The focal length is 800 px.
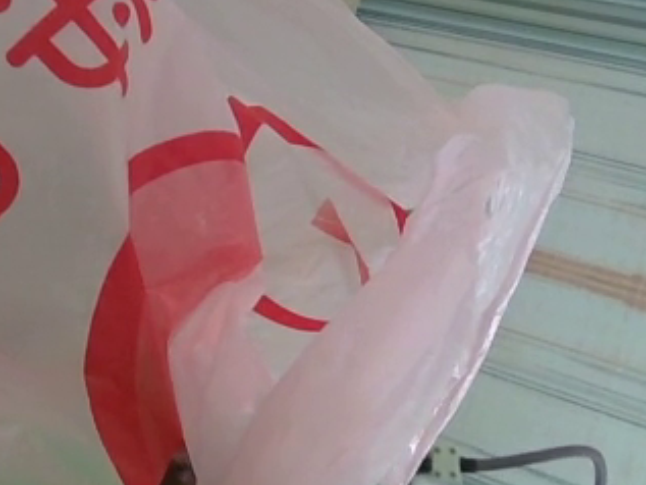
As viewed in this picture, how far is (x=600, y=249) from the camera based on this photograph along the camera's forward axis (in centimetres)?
82.5

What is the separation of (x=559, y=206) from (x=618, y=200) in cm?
5.4

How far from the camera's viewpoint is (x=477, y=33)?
34.79 inches

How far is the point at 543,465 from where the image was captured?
799mm

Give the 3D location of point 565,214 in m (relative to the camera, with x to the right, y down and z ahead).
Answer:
(0.237, -0.028, 0.835)

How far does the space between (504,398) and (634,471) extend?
12.7cm

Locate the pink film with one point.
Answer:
[369,343]

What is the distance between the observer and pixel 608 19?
2.759 ft

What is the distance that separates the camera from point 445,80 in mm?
880

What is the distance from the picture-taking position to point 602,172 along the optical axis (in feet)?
2.746

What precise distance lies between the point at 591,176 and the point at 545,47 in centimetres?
14.5

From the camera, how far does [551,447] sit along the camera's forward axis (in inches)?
31.47

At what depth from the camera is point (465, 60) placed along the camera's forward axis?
88.1 cm

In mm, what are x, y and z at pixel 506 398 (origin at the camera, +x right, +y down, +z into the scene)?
(174, 151, 813)
